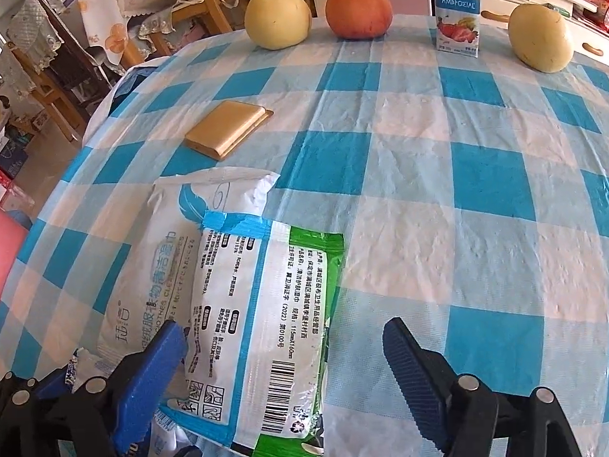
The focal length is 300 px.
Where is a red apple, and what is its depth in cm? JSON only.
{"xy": [357, 10], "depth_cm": 23.3}
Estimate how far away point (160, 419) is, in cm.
11.0
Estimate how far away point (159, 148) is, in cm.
25.6
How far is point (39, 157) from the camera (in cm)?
186.0
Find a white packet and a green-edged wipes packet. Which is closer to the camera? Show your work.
White packet: at (152, 290), depth ≈ 14.9 cm
Green-edged wipes packet: at (266, 277), depth ≈ 12.7 cm
Compare the depths: 12.7 < 14.9
Closer: green-edged wipes packet
